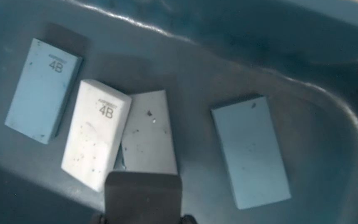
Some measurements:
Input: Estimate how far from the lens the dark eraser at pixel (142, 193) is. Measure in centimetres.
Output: 9.1
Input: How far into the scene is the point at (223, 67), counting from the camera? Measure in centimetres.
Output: 13.8
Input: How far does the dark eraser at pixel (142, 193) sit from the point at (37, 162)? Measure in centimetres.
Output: 8.5
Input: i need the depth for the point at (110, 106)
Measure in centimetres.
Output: 12.3
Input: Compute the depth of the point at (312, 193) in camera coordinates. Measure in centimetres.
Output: 14.9
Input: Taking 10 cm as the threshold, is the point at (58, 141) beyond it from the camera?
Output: Yes
